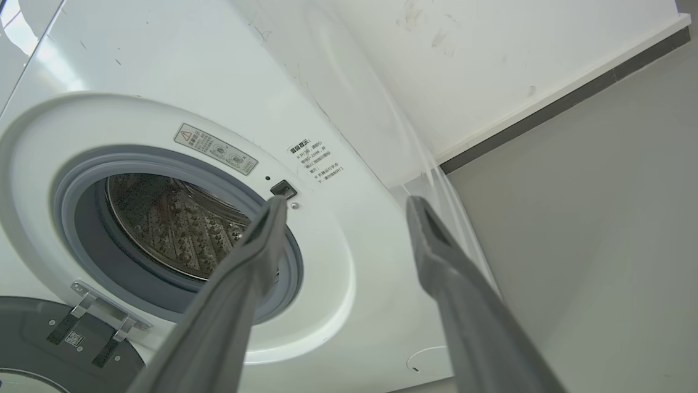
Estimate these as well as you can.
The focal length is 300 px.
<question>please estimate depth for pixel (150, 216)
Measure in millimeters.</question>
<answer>644mm</answer>
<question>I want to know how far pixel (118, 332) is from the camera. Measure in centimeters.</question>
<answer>48.4cm</answer>
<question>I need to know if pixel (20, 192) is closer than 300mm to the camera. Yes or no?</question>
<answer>no</answer>
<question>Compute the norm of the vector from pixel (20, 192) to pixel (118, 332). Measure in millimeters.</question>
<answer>265mm</answer>
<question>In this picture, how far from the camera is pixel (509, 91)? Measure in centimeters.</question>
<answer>80.8cm</answer>
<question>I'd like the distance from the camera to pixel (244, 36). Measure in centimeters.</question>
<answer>22.5cm</answer>
